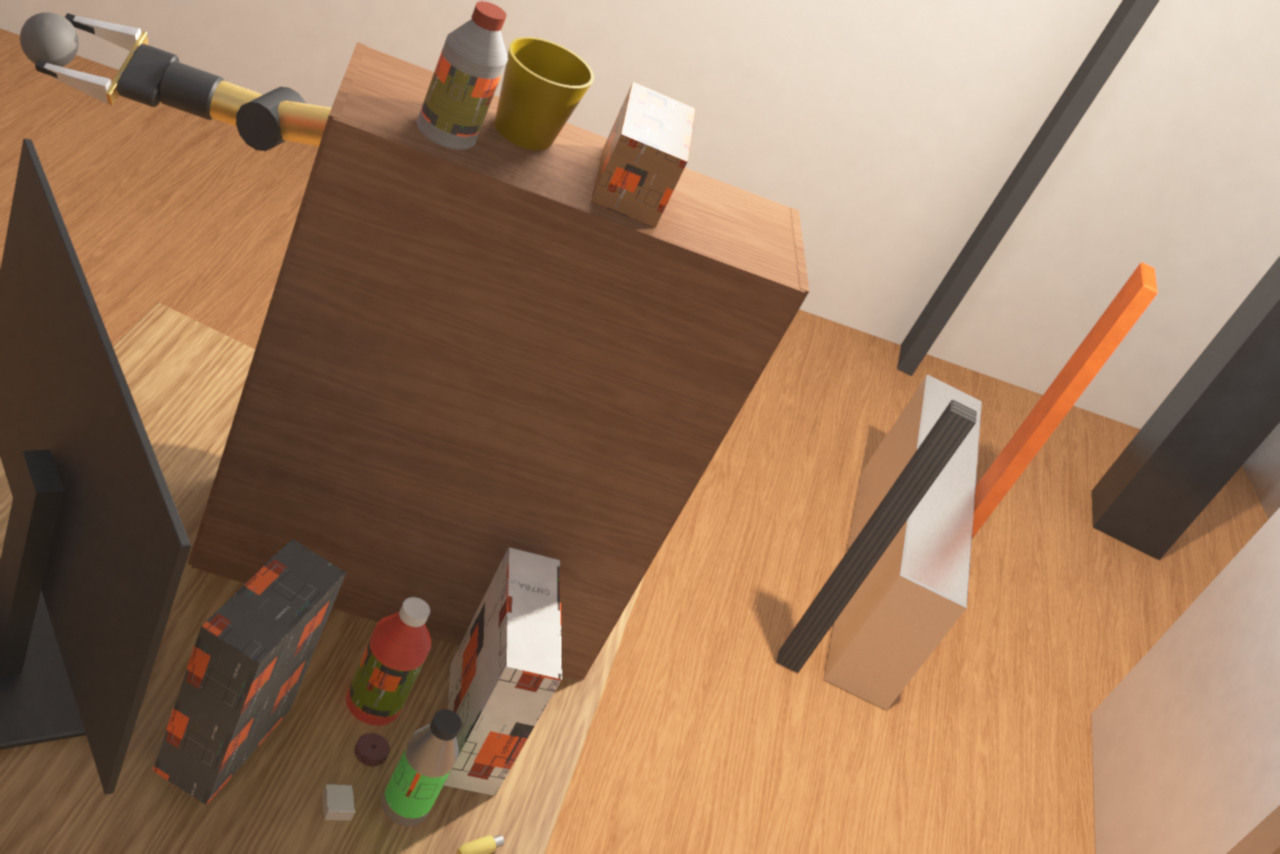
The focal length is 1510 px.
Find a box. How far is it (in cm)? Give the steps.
Position in the image: (644, 155)
Opposite edges: (607, 140), (682, 171)
Apparent size = sqrt((682 - 607)^2 + (171 - 140)^2) = 81 px
True size: about 8.0 cm
Distance from the camera = focal length * true size / apparent size = 1510 * 8.0 / 81 = 149.1 cm
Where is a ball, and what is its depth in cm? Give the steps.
Position in the image: (49, 39)
Opposite edges: (20, 35), (78, 42)
Apparent size = sqrt((78 - 20)^2 + (42 - 35)^2) = 58 px
True size: about 6.6 cm
Distance from the camera = focal length * true size / apparent size = 1510 * 6.6 / 58 = 171.8 cm
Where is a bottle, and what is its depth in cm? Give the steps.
Position in the image: (422, 770)
Opposite edges: (402, 756), (446, 778)
Apparent size = sqrt((446 - 402)^2 + (778 - 756)^2) = 49 px
True size: about 5.1 cm
Distance from the camera = focal length * true size / apparent size = 1510 * 5.1 / 49 = 157.2 cm
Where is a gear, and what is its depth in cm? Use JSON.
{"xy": [372, 749], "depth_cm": 164.6}
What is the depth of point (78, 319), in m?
1.334
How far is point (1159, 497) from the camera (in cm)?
412.6
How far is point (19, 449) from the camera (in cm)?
151.7
